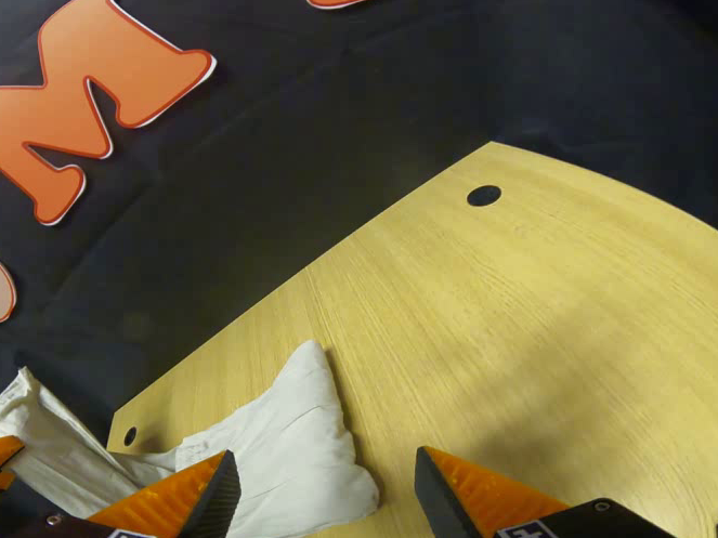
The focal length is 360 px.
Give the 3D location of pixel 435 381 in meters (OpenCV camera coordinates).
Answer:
(0.077, 0.121, 0.312)

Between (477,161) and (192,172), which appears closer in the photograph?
(192,172)

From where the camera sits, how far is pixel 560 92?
1.544 feet

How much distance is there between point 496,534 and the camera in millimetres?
63

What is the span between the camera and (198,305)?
22.83 inches

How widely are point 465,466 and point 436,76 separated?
573mm

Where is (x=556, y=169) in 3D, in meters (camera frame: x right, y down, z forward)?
(0.294, -0.174, 0.437)

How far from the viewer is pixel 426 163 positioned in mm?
566

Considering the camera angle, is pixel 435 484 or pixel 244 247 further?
pixel 244 247

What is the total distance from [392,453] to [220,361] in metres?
0.395

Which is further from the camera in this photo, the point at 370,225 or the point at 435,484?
the point at 370,225

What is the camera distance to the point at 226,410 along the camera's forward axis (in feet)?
1.472

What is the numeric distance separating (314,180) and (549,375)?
0.434m

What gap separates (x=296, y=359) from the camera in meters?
0.369

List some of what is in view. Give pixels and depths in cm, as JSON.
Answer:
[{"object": "wooden table", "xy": [573, 332], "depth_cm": 26.8}, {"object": "trousers", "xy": [283, 456], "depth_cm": 26.1}]

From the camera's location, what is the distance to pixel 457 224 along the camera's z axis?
47.1 cm

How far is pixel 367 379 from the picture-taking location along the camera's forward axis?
1.181 ft

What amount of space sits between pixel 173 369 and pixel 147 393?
4.27 inches
